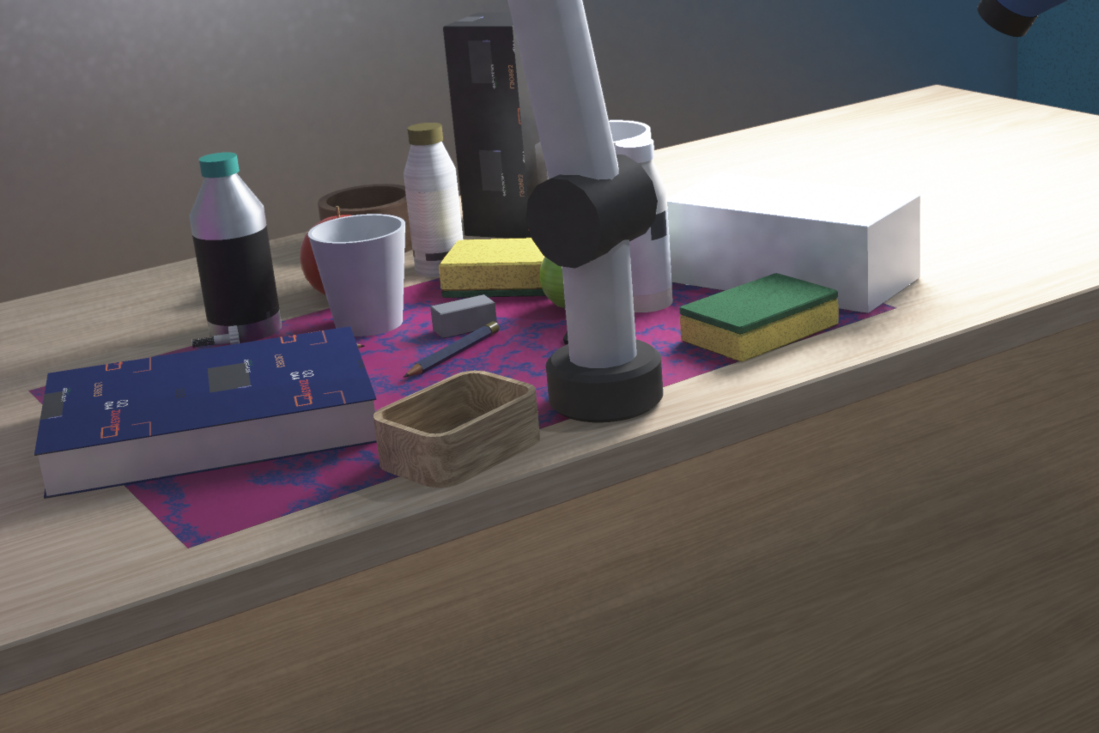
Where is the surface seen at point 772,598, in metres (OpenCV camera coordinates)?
(0.352, 0.367, 2.517)

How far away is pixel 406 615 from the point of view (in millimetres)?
2560

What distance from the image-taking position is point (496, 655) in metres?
2.428

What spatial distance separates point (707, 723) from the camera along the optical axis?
2.219m

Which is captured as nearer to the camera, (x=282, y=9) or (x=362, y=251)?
(x=362, y=251)

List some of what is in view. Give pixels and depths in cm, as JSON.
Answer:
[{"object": "box", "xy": [492, 125], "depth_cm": 147.2}, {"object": "sponge", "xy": [492, 269], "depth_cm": 134.4}]

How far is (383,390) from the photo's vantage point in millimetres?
1179

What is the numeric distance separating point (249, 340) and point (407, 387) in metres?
0.188

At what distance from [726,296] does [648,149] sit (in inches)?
5.25

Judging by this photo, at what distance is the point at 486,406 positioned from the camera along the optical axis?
43.45 inches

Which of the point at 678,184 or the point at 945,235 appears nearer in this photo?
the point at 945,235

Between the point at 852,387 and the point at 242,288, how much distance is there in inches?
19.33

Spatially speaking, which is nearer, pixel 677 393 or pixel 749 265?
pixel 677 393

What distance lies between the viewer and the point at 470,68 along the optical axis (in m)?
1.459

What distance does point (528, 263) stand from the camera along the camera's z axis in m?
1.337

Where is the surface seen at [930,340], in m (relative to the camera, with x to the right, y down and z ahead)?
(0.283, -0.019, 1.183)

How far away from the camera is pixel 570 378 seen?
108.4 centimetres

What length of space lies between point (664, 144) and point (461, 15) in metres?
0.664
